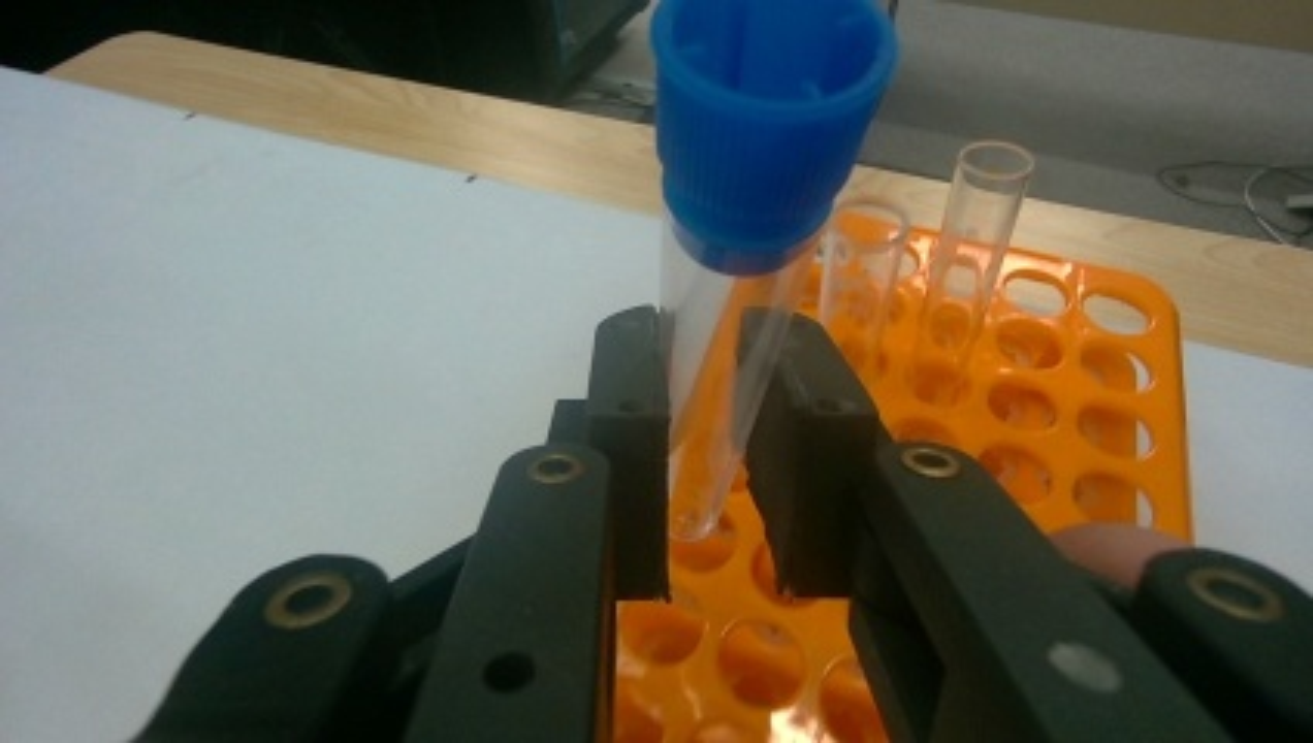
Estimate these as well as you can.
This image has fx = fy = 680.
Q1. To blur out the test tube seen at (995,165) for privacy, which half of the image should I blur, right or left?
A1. Right.

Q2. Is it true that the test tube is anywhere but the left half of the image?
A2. Yes.

